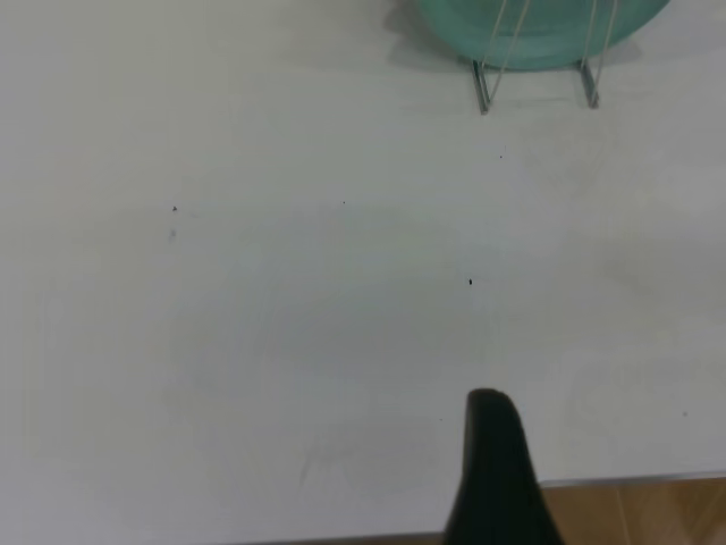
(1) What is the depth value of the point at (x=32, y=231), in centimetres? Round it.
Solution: 49cm
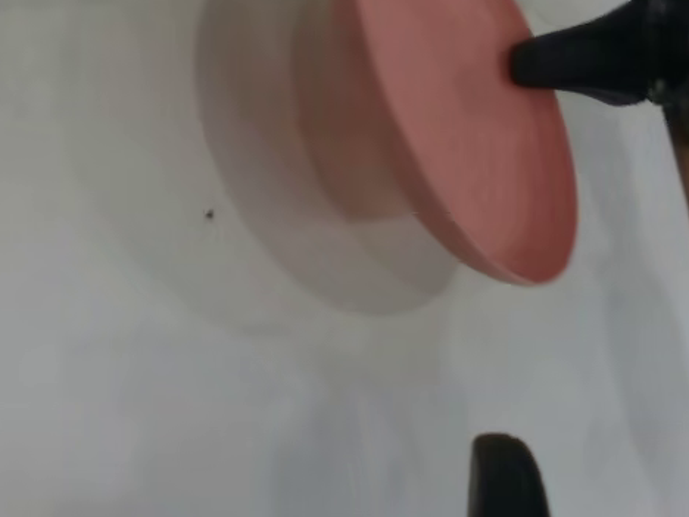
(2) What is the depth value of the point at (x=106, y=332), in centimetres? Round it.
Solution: 35cm
